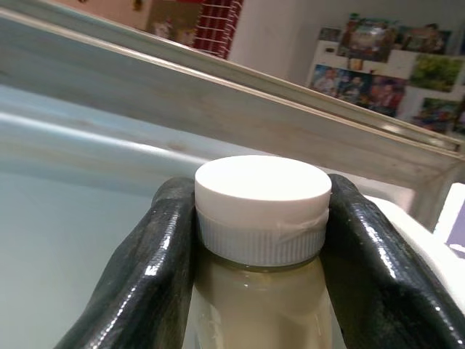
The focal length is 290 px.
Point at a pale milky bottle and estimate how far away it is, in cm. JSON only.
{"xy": [260, 296], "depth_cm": 7.2}
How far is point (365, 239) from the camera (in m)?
0.062
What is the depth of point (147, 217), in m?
0.069
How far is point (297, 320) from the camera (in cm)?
7.7
